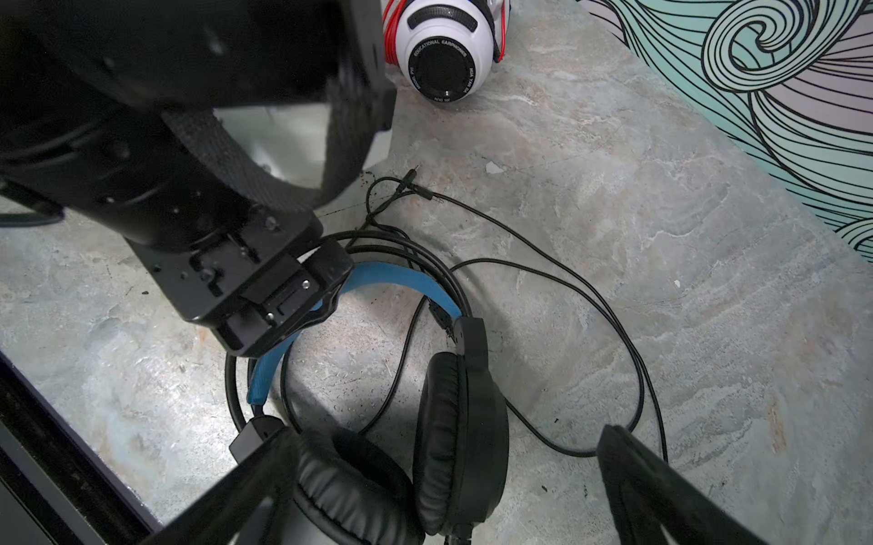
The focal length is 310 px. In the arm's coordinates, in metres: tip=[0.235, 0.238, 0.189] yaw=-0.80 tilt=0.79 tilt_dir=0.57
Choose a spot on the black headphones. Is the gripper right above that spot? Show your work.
Black headphones: pixel (359, 500)
Spot straight below the gripper: (404, 396)
Offset right in the image ≈ -0.030 m
Offset up in the image ≈ -0.045 m
Image right, in the arm's axes = (cos(yaw), sin(yaw)) = (cos(-0.80), sin(-0.80)) = (0.697, -0.717)
Image up, in the arm's axes = (-sin(yaw), cos(yaw)) = (0.717, 0.697)
Move = offset right × image right + offset up × image up = -0.030 × (0.697, -0.717) + (-0.045) × (0.717, 0.697) = (-0.053, -0.010) m
Goal = tip + move = (0.235, 0.238) + (-0.053, -0.010) = (0.182, 0.228) m
Distance to move = √((-0.053)² + (-0.010)²) = 0.054 m
Lined up (within 0.02 m)? 0.054 ≥ 0.02, so no
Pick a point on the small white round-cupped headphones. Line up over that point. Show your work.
Small white round-cupped headphones: pixel (444, 37)
Spot straight below the gripper: (404, 396)
Offset right in the image ≈ 0.018 m
Offset up in the image ≈ 0.286 m
Image right, in the arm's axes = (cos(yaw), sin(yaw)) = (cos(-0.80), sin(-0.80)) = (0.697, -0.717)
Image up, in the arm's axes = (-sin(yaw), cos(yaw)) = (0.717, 0.697)
Move = offset right × image right + offset up × image up = 0.018 × (0.697, -0.717) + 0.286 × (0.717, 0.697) = (0.218, 0.186) m
Goal = tip + move = (0.235, 0.238) + (0.218, 0.186) = (0.453, 0.424) m
Distance to move = √(0.218² + 0.186²) = 0.287 m
Lined up before the move (within 0.02 m)? 0.287 ≥ 0.02, so no
